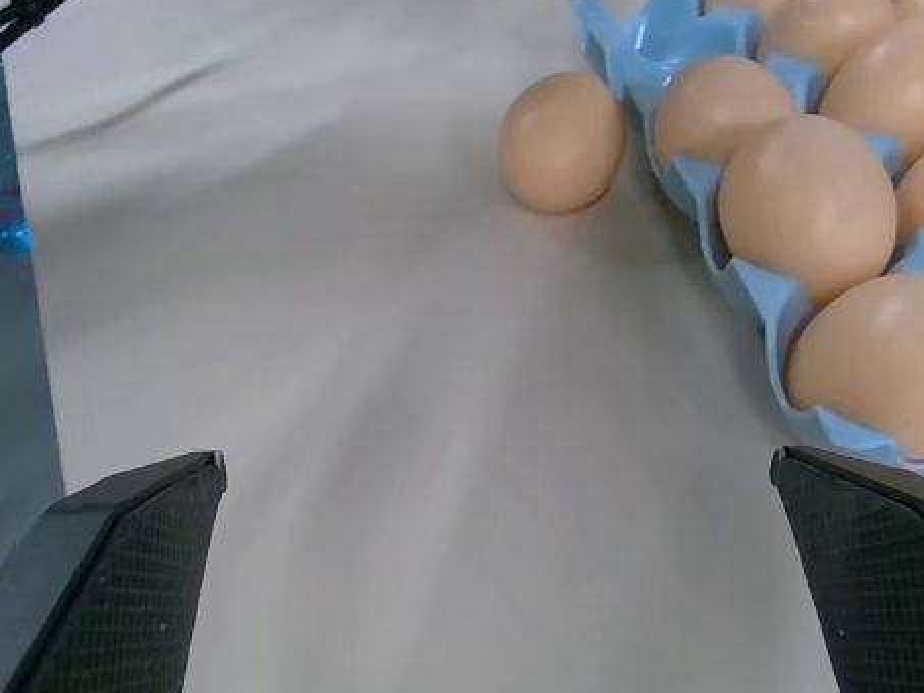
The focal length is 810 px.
The width of the loose egg at x=563, y=139 is 4 centimetres.
Between the loose egg at x=563, y=139 and the carton at x=765, y=312, the one closer to the camera is the carton.
